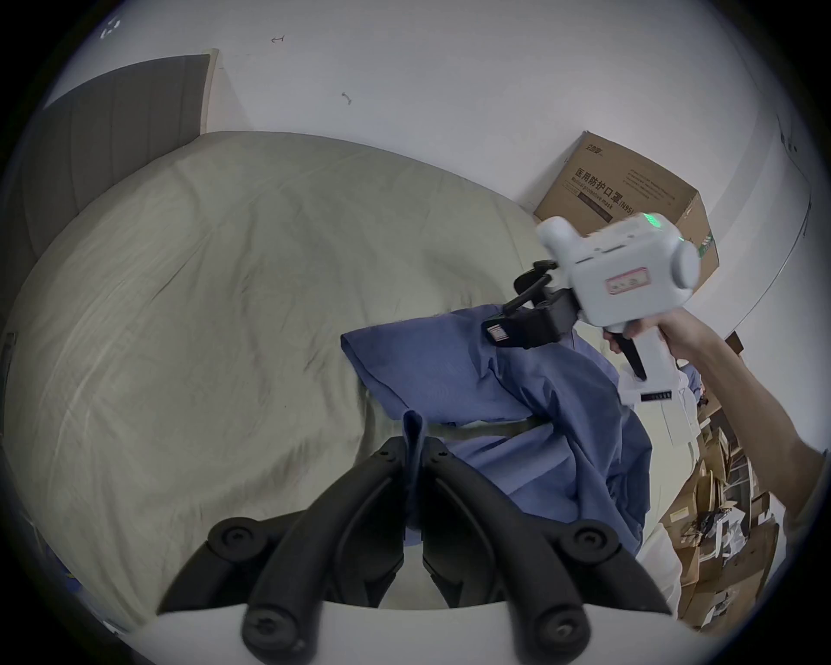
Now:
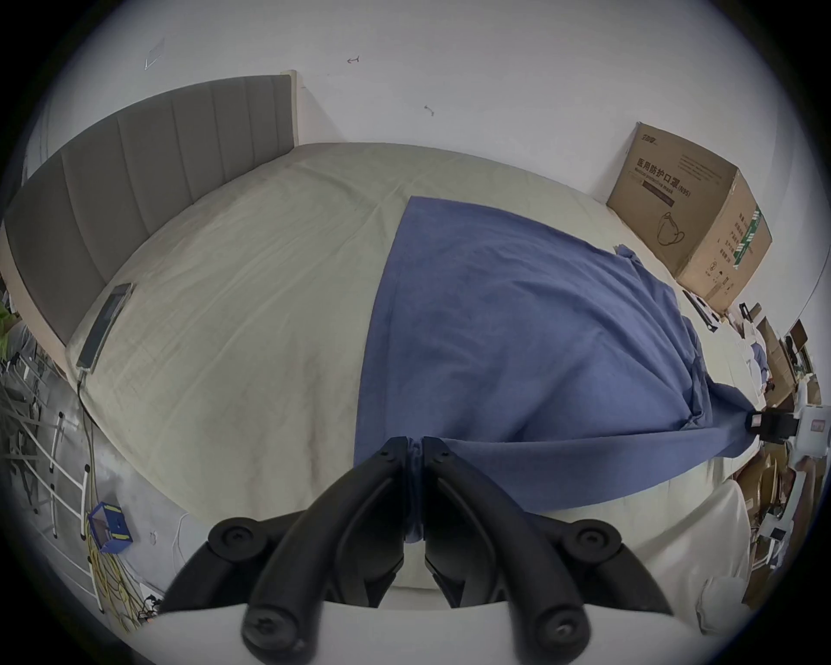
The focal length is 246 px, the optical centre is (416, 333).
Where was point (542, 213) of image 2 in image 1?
[441, 227]
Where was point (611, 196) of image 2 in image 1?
[540, 205]
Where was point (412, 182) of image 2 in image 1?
[281, 187]
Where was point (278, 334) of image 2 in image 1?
[85, 435]
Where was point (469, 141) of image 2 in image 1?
[386, 135]
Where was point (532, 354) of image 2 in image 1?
hidden
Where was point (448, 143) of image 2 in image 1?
[361, 136]
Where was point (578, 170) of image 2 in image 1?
[506, 175]
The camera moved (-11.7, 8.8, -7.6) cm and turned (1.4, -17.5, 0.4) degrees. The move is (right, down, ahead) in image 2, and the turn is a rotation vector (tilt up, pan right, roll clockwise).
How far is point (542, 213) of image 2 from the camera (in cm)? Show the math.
In image 1: (441, 227)
Lens distortion: too large to triangulate
Estimated depth ≈ 48.5 cm
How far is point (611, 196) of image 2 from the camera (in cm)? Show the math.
In image 1: (540, 205)
Lens distortion: too large to triangulate
Estimated depth ≈ 82.2 cm
